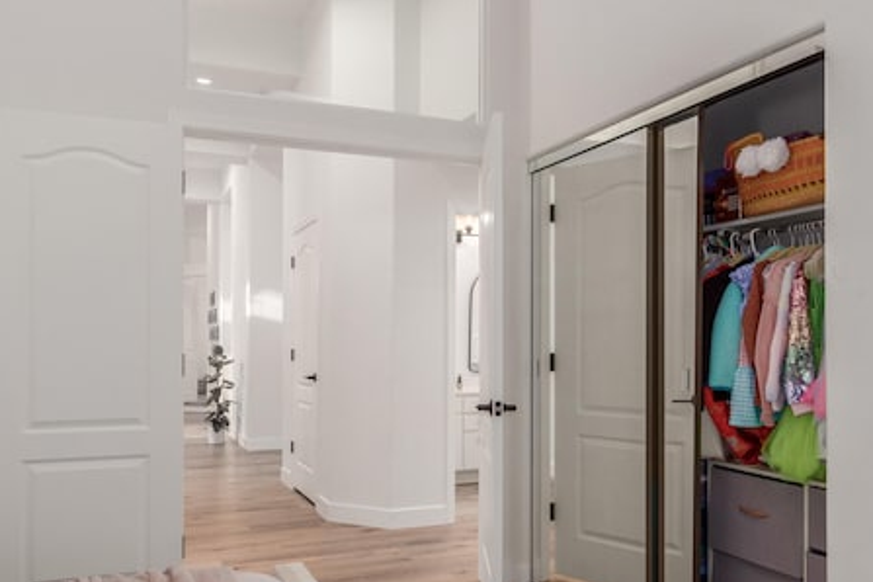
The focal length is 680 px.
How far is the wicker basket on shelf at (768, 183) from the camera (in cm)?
230.7
